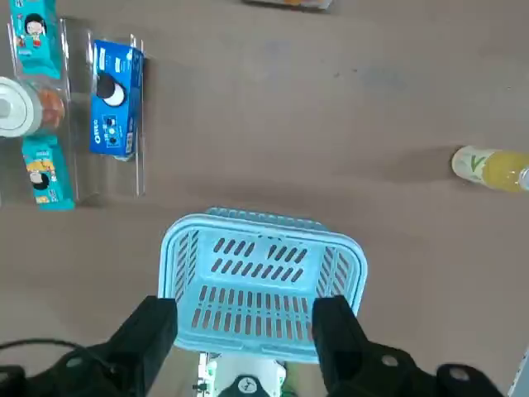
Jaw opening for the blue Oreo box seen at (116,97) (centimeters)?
Approximately 7.7 cm
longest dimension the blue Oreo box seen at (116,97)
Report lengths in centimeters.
Approximately 17.5 cm
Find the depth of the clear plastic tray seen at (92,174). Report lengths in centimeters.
Approximately 62.7 cm
